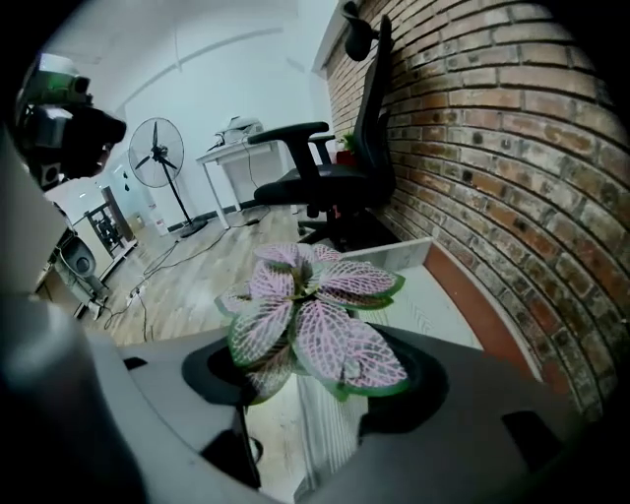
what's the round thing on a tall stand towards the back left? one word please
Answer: fan
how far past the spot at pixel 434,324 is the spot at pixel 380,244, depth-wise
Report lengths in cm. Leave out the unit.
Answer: 67.7
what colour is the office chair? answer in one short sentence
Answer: the office chair is black.
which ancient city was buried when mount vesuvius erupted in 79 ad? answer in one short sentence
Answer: pompeii was buried by the eruption.
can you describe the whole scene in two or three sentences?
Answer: a plant with pink, green-edged leaves sits in the foreground between the gripper's jaws. behind it there's a black office chair next to a brick wall, with a standing fan and a white table further back. the floor looks like light wood and has some cables running across it.
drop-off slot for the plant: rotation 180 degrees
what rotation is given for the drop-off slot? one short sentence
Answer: the drop-off slot's rotation is 180 degrees.
